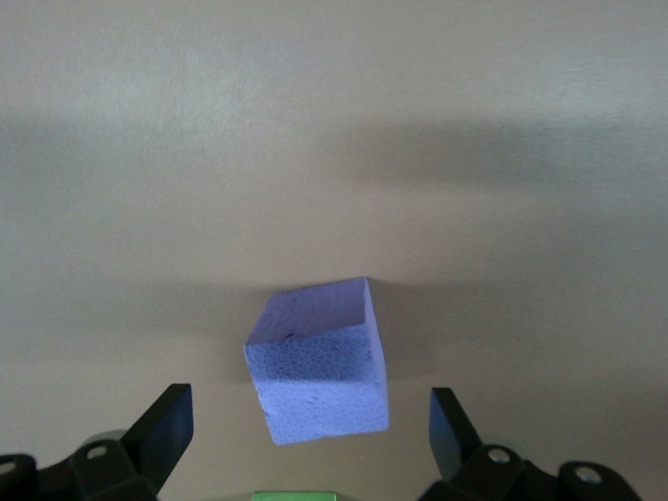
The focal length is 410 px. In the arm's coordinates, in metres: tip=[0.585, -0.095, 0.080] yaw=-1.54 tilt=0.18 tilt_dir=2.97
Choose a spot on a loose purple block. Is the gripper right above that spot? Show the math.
Loose purple block: pixel (318, 365)
Going straight down, the gripper lands at: (317, 373)
Gap right in the image: about 0.001 m
Gap up in the image: about 0.004 m
Image right, in the arm's axes = (cos(yaw), sin(yaw)) = (cos(-1.54), sin(-1.54)) = (0.031, -1.000)
Image up, in the arm's axes = (-sin(yaw), cos(yaw)) = (1.000, 0.031)
Move = gap right * image right + gap up * image up = 0.001 * (0.031, -1.000) + 0.004 * (1.000, 0.031) = (0.004, -0.001) m
New position = tip + move = (0.585, -0.095) + (0.004, -0.001) = (0.589, -0.096) m
Length of the move = sqrt(0.004^2 + (-0.001)^2) = 0.004 m
Lined up (within 0.02 m)? 0.004 < 0.02, so yes
